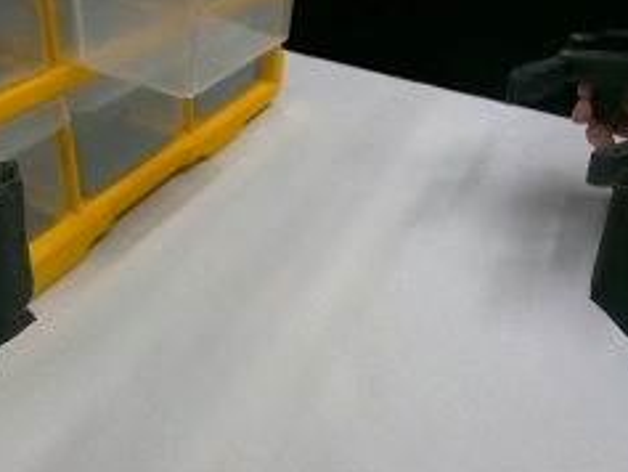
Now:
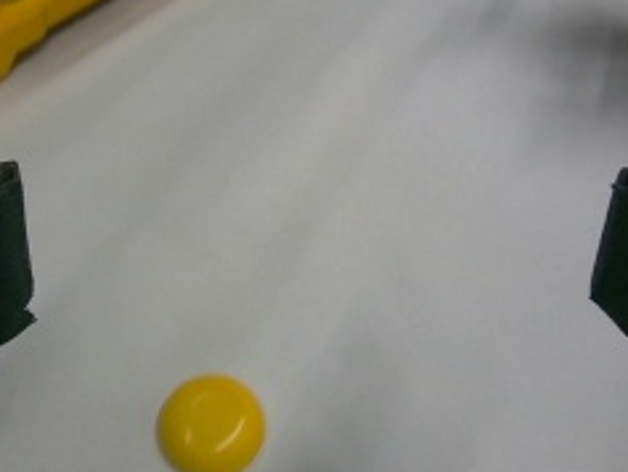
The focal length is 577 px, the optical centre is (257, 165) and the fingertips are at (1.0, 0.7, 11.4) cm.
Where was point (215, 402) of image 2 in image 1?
out of view
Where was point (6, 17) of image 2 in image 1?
[85, 213]
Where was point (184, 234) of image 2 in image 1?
[218, 390]
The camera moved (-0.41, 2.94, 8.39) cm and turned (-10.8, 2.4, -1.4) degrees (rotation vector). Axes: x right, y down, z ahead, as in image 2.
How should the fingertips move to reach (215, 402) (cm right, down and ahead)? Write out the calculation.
In image 1: out of view, so can't triangulate
Depth by eye ≈ 16.0 cm
Right of the camera = (x − centre x) × depth ÷ focal length = (215 − 257) × 16.0 ÷ 577 = -1.2 cm
Down from the camera = (y − centre y) × depth ÷ focal length = (402 − 165) × 16.0 ÷ 577 = 6.6 cm
Offset = (right, down, depth) − fingertips = (-1.2, 6.6, 16.0) − (1.0, 0.7, 11.4) = (-2.2, 5.9, 4.6) cm
Between the fingers? no
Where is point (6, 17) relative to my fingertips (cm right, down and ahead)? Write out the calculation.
In image 1: (85, 213)
Lens distortion: small
Corrected for the turn = (85, 213) rotated by (10.8, -2.4, 1.4) degrees = (58, 99)
Disparity in y = 99 − 17 = 82 px
Pixels from centre = 99 − 165 = -66 px
Depth = (focal length × move down − pixels from centre × move ahead) ÷ disparity = (577 × 2.94 − (-66) × 8.39) ÷ 82 = (1696.38 − (-553.74)) ÷ 82 = 2250.12 ÷ 82 = 27.4 cm
Right of the camera = (x − centre x) × depth ÷ focal length = (6 − 257) × 27.4 ÷ 577 = -11.9 cm
Down from the camera = (y − centre y) × depth ÷ focal length = (17 − 165) × 27.4 ÷ 577 = -7.0 cm
Offset = (right, down, depth) − fingertips = (-11.9, -7.0, 27.4) − (1.0, 0.7, 11.4) = (-12.9, -7.7, 16.0) cm
Between the fingers? no
